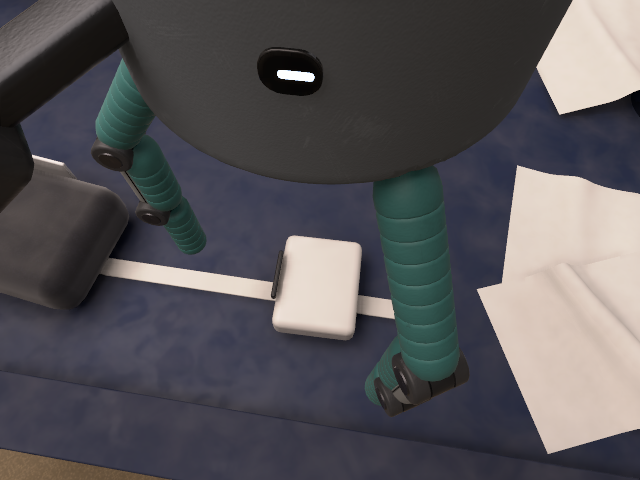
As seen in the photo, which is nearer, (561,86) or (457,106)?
(457,106)

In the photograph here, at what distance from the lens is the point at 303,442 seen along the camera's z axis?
365 mm

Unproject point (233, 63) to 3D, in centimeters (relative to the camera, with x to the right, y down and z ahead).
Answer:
(-1.3, -2.6, 6.4)

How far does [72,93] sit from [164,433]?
465mm

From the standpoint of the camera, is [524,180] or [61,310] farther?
[524,180]

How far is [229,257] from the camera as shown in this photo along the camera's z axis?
0.472 meters

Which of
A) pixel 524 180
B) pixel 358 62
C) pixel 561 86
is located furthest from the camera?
pixel 561 86

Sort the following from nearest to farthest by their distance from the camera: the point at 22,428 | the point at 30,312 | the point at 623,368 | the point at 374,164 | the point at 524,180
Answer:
the point at 374,164
the point at 22,428
the point at 623,368
the point at 30,312
the point at 524,180

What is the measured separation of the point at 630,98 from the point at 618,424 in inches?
16.98

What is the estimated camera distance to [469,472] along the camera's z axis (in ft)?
1.168

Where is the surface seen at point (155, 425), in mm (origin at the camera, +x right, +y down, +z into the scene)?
(-141, 159, 371)

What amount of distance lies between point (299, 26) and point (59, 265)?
1.394 ft

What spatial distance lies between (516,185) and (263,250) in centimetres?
30.9

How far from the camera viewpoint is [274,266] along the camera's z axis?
0.467 m

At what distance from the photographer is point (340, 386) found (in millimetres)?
410

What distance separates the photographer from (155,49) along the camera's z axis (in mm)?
69

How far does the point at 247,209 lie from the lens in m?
0.500

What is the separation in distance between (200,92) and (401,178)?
1.73 inches

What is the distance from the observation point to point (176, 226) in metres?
0.206

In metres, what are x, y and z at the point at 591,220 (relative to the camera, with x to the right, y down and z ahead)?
(0.309, -0.022, 0.493)

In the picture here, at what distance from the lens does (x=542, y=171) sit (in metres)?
0.528

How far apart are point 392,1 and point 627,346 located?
46.2cm
